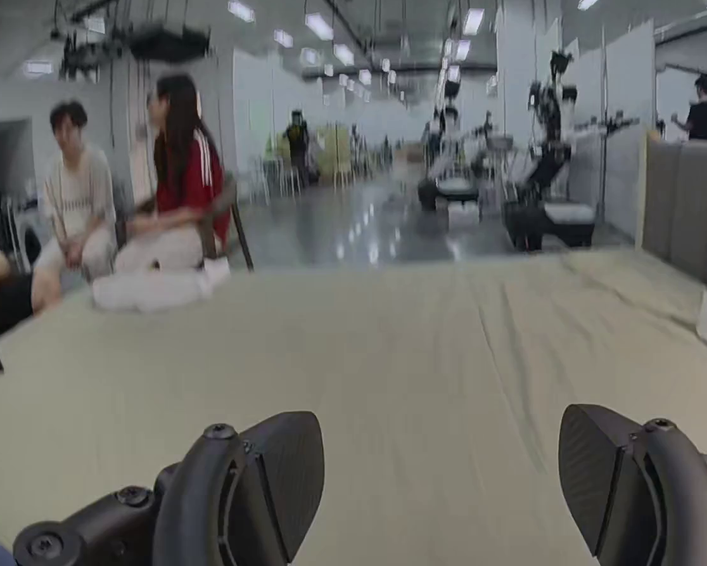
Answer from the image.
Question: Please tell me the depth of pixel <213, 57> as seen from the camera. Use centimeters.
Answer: That's 594.5 cm.

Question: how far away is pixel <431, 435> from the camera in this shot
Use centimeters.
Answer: The depth is 41.3 cm.

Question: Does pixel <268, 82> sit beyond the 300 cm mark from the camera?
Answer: Yes.

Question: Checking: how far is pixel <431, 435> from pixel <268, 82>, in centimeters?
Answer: Around 787.9 cm.

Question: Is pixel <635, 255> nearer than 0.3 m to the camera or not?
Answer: No.

